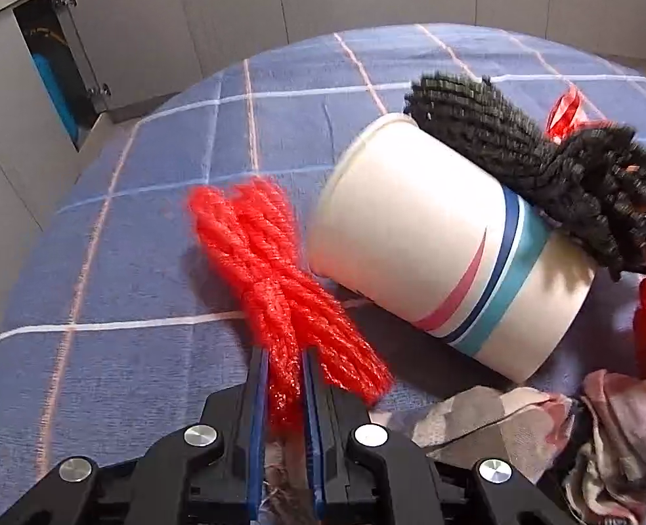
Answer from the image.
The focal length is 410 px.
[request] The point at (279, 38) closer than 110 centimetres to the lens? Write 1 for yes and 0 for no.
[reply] 0
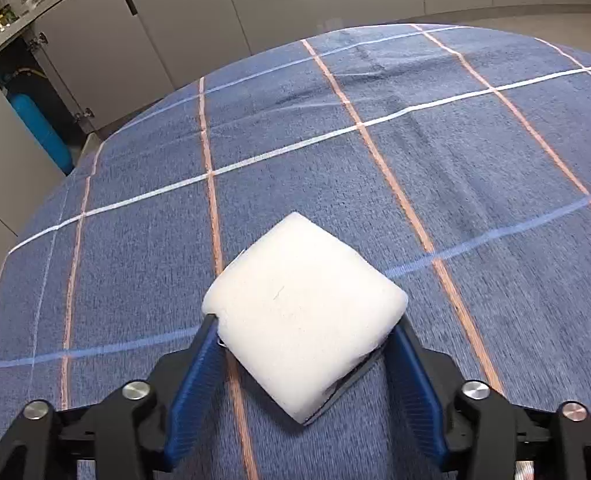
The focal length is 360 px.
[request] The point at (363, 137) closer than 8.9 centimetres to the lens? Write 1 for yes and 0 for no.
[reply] 0
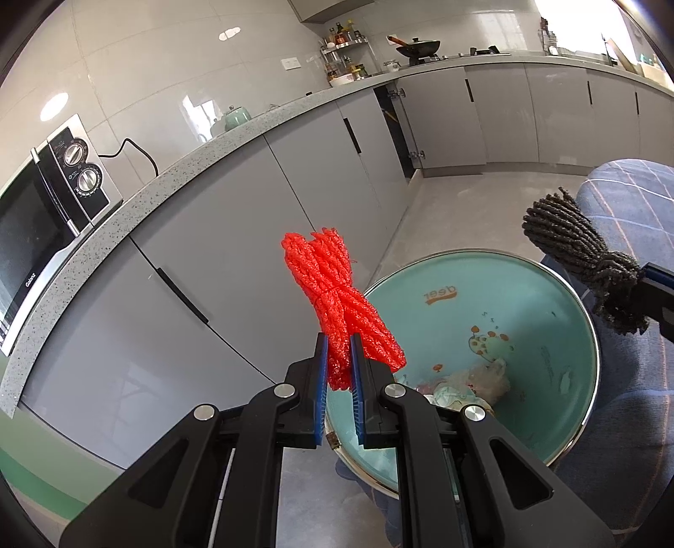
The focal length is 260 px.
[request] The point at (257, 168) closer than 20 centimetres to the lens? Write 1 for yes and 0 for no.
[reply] 0
